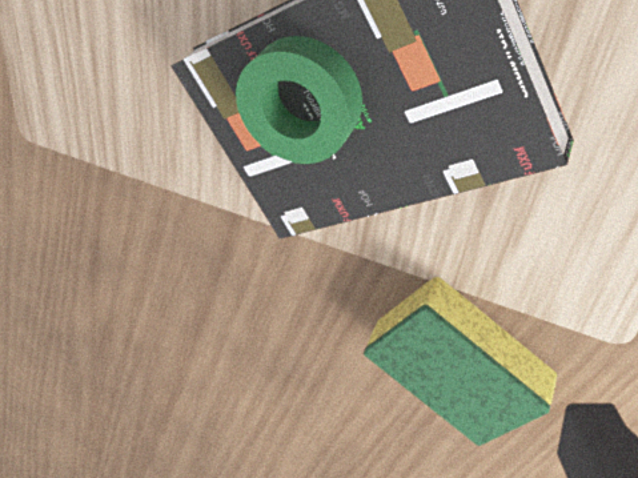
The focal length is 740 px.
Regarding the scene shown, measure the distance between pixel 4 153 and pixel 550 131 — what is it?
1.280 ft

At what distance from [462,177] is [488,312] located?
11.5 centimetres

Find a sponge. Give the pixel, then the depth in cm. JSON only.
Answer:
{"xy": [461, 364], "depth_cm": 43.9}

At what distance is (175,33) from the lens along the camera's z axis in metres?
0.417

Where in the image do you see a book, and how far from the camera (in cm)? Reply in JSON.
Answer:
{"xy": [416, 80], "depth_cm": 34.9}

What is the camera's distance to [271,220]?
0.439 metres

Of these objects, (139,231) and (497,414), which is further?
(139,231)

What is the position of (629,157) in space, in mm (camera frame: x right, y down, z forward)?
(150, -39, 360)

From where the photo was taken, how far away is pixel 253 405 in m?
0.607

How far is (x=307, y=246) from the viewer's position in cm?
47.7

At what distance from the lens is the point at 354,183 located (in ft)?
1.309

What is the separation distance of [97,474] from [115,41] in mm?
536

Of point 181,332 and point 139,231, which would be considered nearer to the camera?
point 139,231

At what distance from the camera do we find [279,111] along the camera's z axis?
382mm

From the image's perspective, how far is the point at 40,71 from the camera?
0.474 m

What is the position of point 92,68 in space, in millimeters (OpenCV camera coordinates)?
(-140, -106, 456)

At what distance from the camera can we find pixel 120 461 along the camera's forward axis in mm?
761

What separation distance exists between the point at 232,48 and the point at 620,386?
301mm
